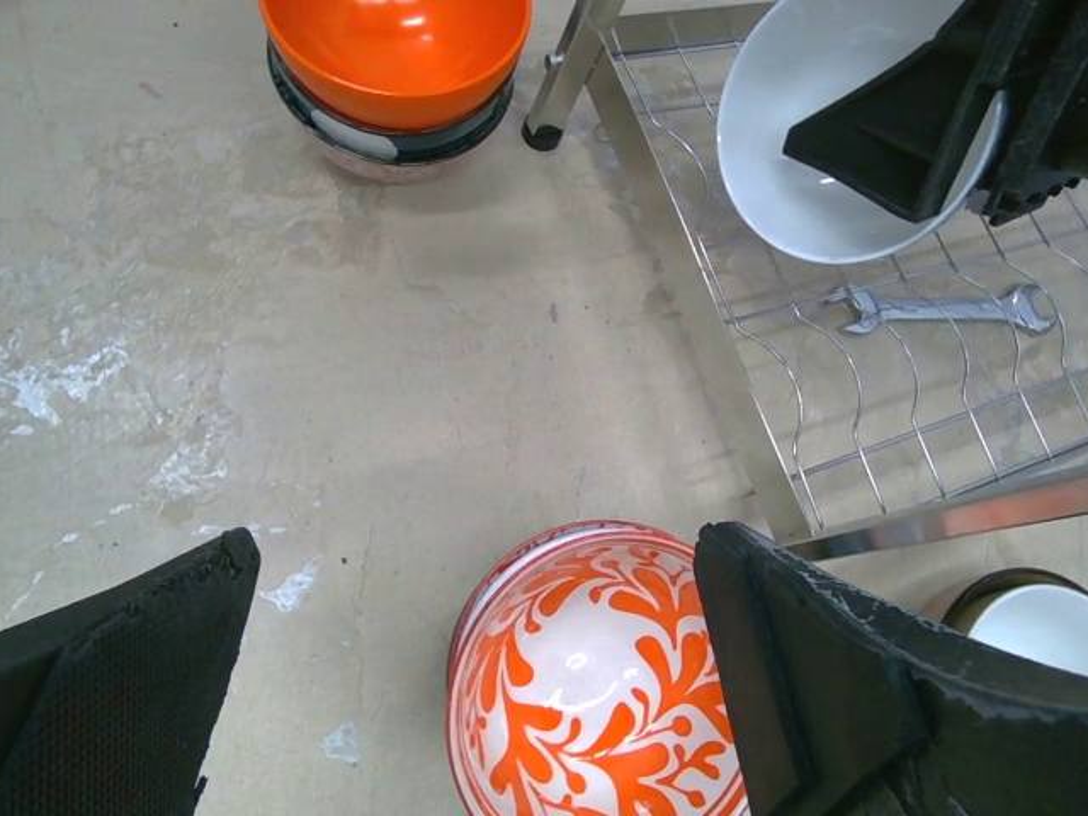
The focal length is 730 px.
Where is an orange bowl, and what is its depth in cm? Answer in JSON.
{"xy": [403, 63], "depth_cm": 32.6}
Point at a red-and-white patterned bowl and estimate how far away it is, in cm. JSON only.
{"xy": [589, 731], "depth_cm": 27.6}
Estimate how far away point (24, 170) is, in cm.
34.8
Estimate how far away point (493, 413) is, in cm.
37.2
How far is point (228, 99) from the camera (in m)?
0.383
